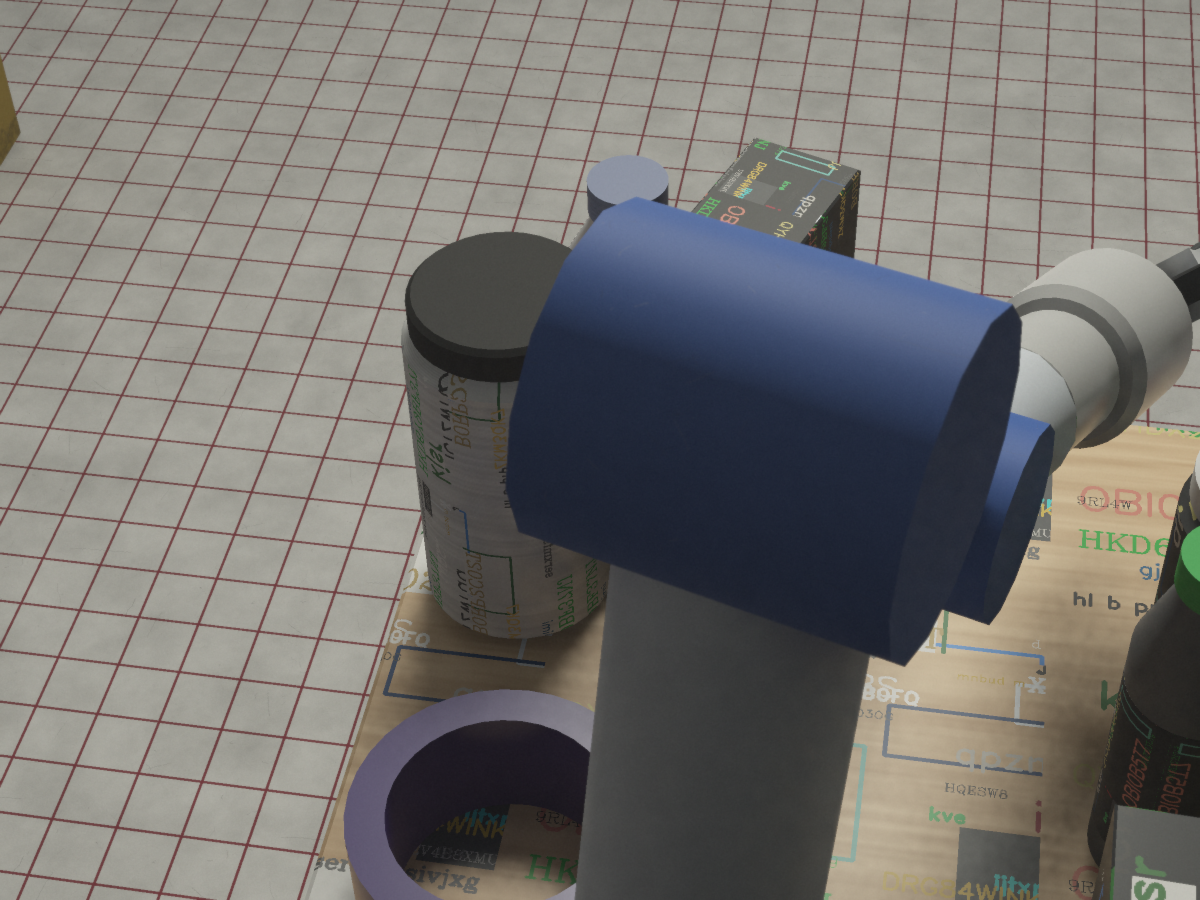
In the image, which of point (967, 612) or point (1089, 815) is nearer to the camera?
point (967, 612)

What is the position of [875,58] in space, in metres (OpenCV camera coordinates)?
(0.276, -0.393, 2.159)

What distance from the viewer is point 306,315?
74.70 inches

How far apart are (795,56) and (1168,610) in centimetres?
156.6

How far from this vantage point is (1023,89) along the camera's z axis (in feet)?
6.94

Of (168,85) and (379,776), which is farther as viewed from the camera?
(168,85)

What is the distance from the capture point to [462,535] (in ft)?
2.57

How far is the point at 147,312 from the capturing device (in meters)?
1.91

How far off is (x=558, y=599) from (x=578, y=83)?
1.40m

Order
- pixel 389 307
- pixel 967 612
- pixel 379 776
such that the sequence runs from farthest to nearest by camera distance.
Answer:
pixel 389 307 → pixel 379 776 → pixel 967 612

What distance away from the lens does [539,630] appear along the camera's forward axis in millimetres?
815

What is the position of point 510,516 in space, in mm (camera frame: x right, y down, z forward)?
(-32, 24, 770)

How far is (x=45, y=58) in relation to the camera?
219.3 cm

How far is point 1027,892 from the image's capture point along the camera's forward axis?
0.74 meters

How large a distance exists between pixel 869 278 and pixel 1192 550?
1.113 feet

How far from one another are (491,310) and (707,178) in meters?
1.31

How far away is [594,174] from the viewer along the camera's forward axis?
0.79 metres

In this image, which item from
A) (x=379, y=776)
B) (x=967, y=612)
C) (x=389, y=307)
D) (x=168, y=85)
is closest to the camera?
(x=967, y=612)

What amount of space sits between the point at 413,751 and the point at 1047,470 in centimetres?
23.3

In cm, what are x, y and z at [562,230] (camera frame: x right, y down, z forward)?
(-3.4, -20.1, 197.4)

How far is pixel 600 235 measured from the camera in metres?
0.35

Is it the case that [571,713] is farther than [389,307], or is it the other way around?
[389,307]

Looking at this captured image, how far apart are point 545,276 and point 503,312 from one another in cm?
2.3
